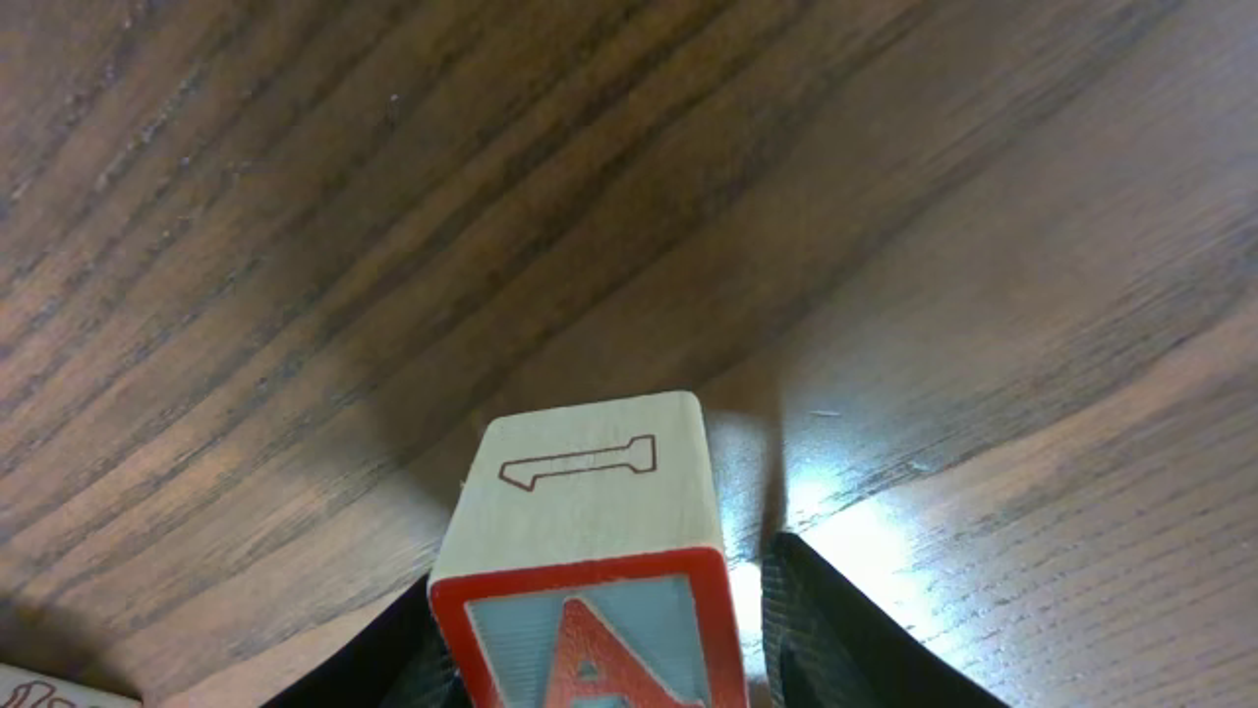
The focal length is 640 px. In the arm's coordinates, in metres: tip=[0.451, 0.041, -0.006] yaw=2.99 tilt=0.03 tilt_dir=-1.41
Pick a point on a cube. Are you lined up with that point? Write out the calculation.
Cube: at (578, 583)
Spot straight below the gripper: (622, 559)
Error right in the image ≈ -0.004 m
Error up in the image ≈ 0.023 m, ignoring height (the point only appears below the landing spot because of the viewpoint)
Image right, in the arm's axes = (cos(yaw), sin(yaw)) = (cos(2.99), sin(2.99)) = (-0.989, 0.151)
Image up, in the arm's axes = (-sin(yaw), cos(yaw)) = (-0.151, -0.989)
Move = error right · image right + error up · image up = -0.004 · (-0.989, 0.151) + 0.023 · (-0.151, -0.989) = (0.000, -0.023) m
Goal = tip + move = (0.451, 0.041) + (0.000, -0.023) = (0.451, 0.018) m
Distance to move = √(0.000² + (-0.023)²) = 0.023 m
Lined up (within 0.02 m)? 0.023 ≥ 0.02, so no
